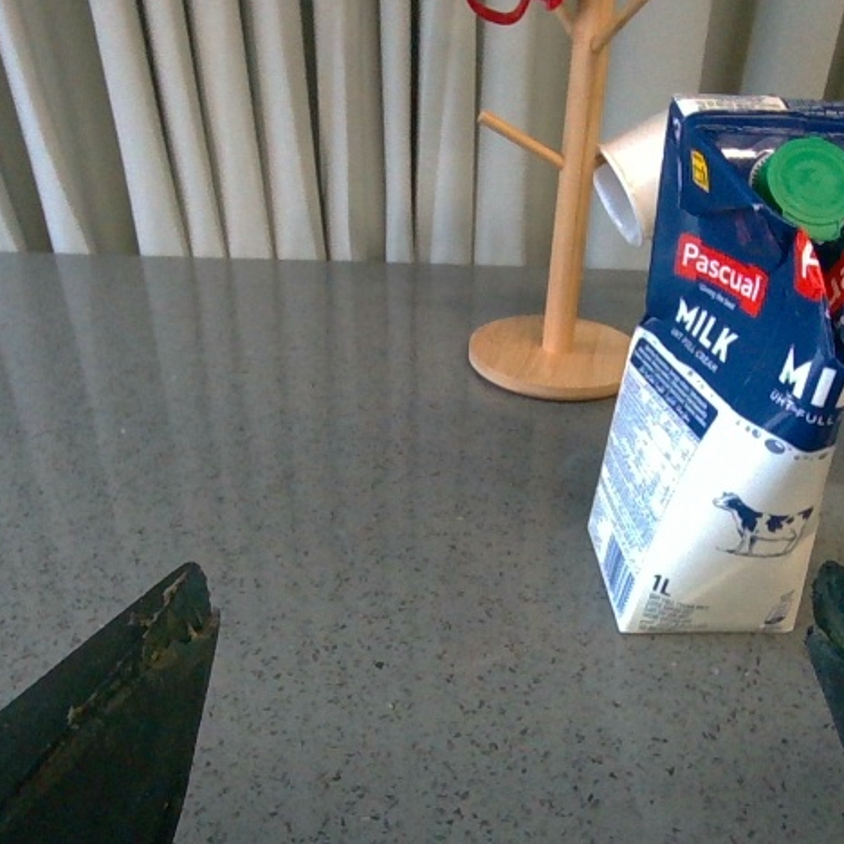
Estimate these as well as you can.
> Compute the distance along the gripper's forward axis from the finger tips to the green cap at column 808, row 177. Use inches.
Around 5.9 inches forward.
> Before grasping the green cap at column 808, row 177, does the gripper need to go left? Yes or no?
no
